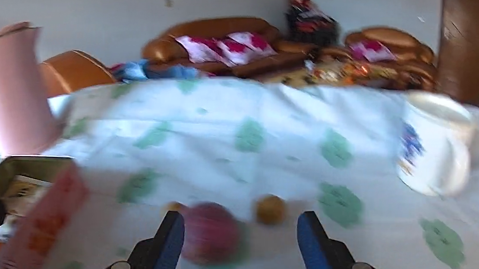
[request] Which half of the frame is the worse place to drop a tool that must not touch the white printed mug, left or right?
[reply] Right.
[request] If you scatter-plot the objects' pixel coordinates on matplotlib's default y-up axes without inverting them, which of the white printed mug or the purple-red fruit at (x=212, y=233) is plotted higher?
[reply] The purple-red fruit.
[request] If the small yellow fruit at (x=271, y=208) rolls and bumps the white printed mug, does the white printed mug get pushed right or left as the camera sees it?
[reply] Right.
